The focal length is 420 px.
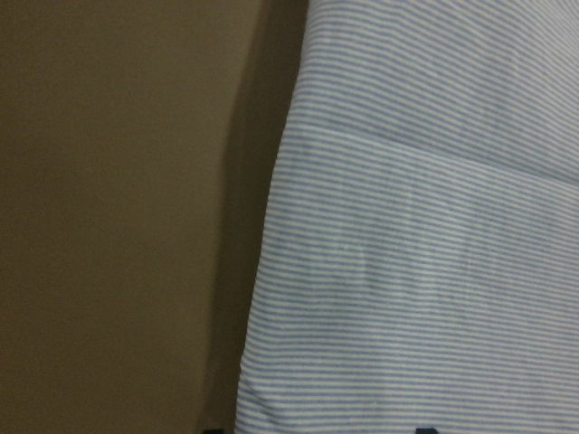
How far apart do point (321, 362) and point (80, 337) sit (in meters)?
0.085

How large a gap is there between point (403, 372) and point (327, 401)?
3.5 cm

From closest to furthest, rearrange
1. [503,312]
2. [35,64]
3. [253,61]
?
1. [35,64]
2. [253,61]
3. [503,312]

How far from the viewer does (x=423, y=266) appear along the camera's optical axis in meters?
0.172

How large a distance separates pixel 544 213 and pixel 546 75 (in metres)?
0.064

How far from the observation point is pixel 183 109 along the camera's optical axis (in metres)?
0.155

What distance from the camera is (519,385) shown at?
0.194 meters

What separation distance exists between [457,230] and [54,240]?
0.155 metres

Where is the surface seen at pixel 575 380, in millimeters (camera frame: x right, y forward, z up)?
(141, 207, -80)

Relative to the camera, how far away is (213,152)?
6.26 inches

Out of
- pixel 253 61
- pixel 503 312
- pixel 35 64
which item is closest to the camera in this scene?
pixel 35 64

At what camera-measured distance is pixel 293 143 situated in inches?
6.07

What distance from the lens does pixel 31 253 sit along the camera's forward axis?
0.138 m

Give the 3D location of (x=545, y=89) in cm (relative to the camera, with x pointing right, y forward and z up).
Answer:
(11.8, 19.3, 6.0)

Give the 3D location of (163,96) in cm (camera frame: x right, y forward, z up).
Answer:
(-4.6, 15.3, 4.5)

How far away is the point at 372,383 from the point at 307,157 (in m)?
0.090

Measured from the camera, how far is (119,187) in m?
0.148

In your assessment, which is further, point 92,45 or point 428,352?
point 428,352

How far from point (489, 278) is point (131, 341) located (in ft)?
0.497

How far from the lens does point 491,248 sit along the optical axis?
188 millimetres

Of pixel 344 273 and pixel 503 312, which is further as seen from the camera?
pixel 503 312

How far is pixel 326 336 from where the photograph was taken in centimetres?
15.7
